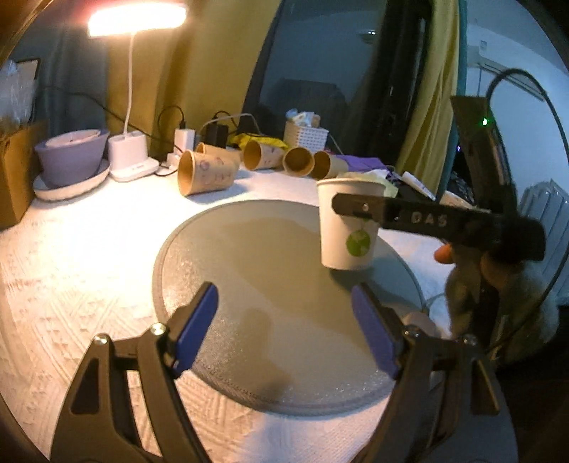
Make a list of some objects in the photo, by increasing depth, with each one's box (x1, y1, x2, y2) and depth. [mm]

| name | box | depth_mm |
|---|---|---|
| round gray placemat | [153, 200, 424, 416] | 158 |
| brown paper cup | [177, 151, 238, 196] | 295 |
| brown paper cup | [195, 143, 241, 170] | 404 |
| black power adapter | [204, 122, 229, 148] | 447 |
| brown paper cup | [243, 140, 284, 171] | 488 |
| brown paper cup | [310, 151, 349, 180] | 496 |
| brown paper cup | [283, 147, 315, 177] | 523 |
| yellow plastic bag | [229, 133, 289, 151] | 523 |
| white woven basket | [284, 122, 329, 154] | 560 |
| purple cloth | [336, 155, 388, 172] | 623 |

